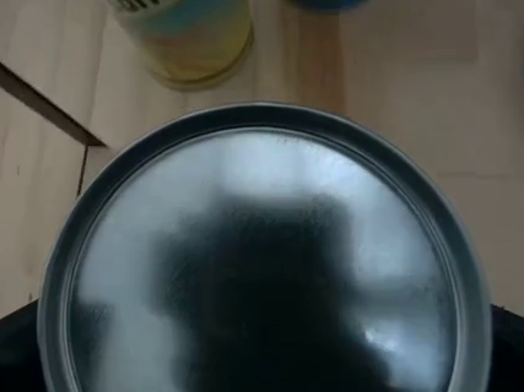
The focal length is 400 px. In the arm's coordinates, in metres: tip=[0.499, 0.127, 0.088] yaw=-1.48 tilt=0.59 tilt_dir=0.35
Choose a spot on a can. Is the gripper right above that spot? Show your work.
Can: at (264, 271)
Spot straight below the gripper: (260, 283)
Gap right in the image ≈ 0.005 m
Gap up in the image ≈ 0.000 m
Image right, in the arm's axes = (cos(yaw), sin(yaw)) = (cos(-1.48), sin(-1.48)) = (0.091, -0.996)
Image up, in the arm's axes = (-sin(yaw), cos(yaw)) = (0.996, 0.091)
Move = gap right × image right + gap up × image up = 0.005 × (0.091, -0.996) + 0.000 × (0.996, 0.091) = (0.000, -0.005) m
Target = tip + move = (0.499, 0.127) + (0.000, -0.005) = (0.499, 0.122) m
Length of the move = √(0.000² + (-0.005)²) = 0.005 m
Lined up (within 0.02 m)? 0.005 < 0.02, so yes
